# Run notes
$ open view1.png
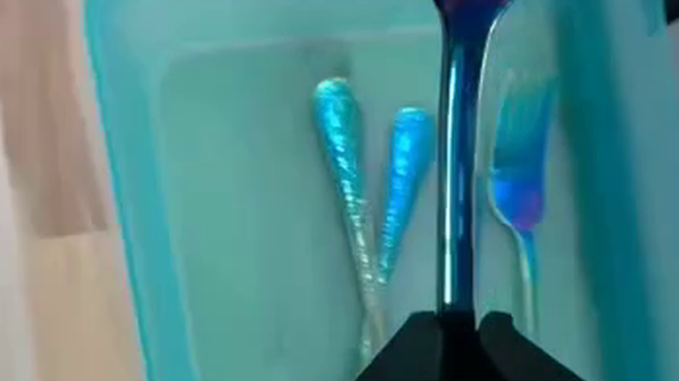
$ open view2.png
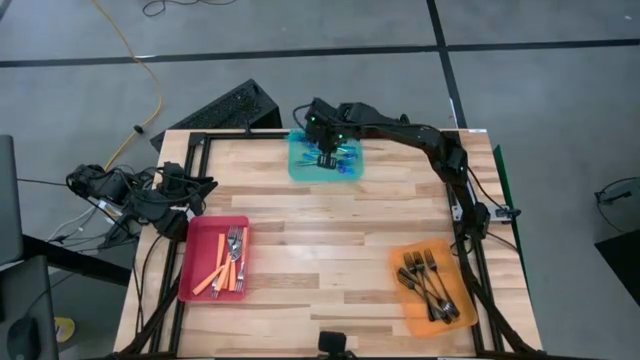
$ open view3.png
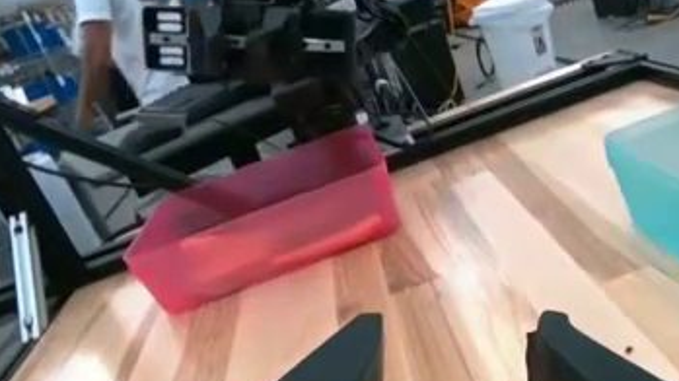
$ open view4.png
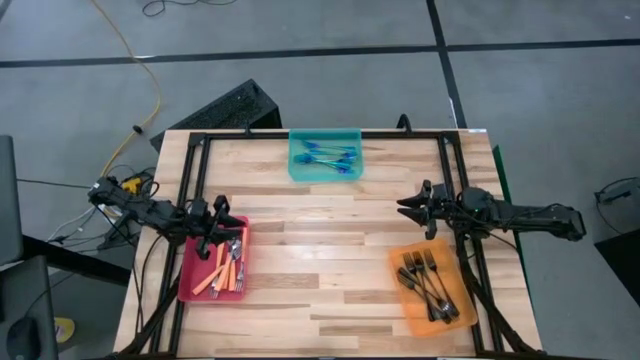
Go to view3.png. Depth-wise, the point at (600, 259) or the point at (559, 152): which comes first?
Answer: The point at (600, 259) is closer.
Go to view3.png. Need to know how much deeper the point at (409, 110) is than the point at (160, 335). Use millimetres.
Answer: Looks like 236 mm.
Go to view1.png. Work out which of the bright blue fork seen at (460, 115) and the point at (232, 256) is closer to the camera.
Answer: It looks like the bright blue fork seen at (460, 115) is nearer.
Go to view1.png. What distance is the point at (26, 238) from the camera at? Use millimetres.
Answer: 243 mm or so.
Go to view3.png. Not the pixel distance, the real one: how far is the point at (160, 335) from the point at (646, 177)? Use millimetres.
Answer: It comes to 419 mm.
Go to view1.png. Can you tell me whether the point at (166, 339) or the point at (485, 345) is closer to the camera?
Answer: Closer: the point at (485, 345)
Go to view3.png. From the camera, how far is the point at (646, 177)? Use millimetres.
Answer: Maybe 379 mm.
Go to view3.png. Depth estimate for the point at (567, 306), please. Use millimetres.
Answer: Estimated at 371 mm.
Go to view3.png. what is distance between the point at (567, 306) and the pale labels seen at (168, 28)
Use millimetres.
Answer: Close to 405 mm.
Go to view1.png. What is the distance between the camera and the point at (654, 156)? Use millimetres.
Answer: I'd estimate 230 mm.
